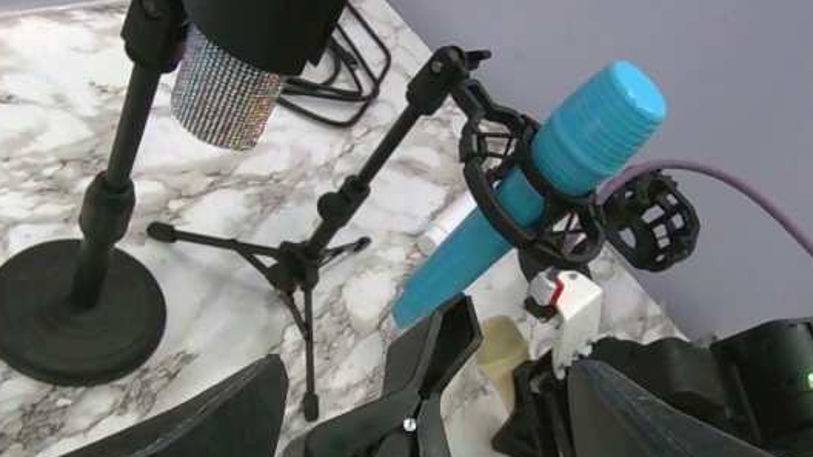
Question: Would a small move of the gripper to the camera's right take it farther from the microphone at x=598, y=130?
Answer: No

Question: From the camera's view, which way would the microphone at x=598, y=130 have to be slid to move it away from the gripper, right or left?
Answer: Right

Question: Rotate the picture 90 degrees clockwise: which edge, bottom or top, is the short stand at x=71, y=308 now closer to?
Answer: Top

